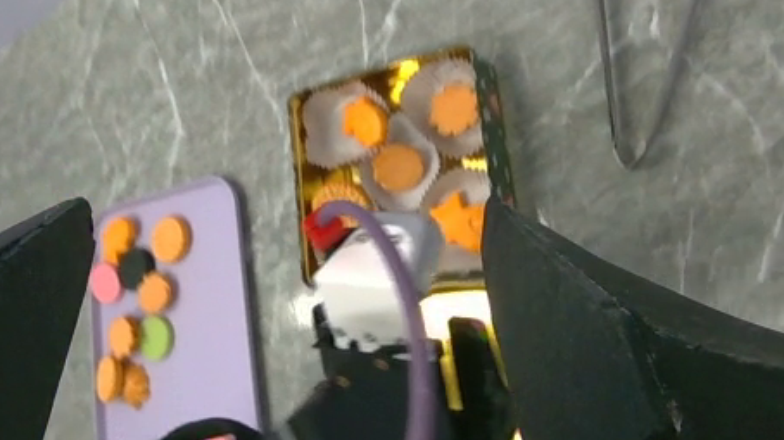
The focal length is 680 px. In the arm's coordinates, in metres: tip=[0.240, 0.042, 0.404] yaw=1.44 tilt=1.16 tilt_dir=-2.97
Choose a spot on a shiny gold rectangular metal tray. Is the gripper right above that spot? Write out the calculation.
Shiny gold rectangular metal tray: at (456, 294)
Going straight down, the gripper lands at: (626, 253)
Error right in the picture ≈ -0.122 m
Error up in the picture ≈ -0.030 m
Picture right, in the arm's axes = (cos(yaw), sin(yaw)) = (cos(1.44), sin(1.44)) = (0.130, 0.991)
Picture up, in the arm's axes = (-sin(yaw), cos(yaw)) = (-0.991, 0.130)
Move = error right * picture right + error up * picture up = -0.122 * (0.130, 0.991) + (-0.030) * (-0.991, 0.130) = (0.014, -0.125) m
Goal = tip + move = (0.240, 0.042) + (0.014, -0.125) = (0.254, -0.083) m
Length of the move = sqrt(0.014^2 + (-0.125)^2) = 0.126 m
Lined up (within 0.02 m)? 0.126 >= 0.02, so no
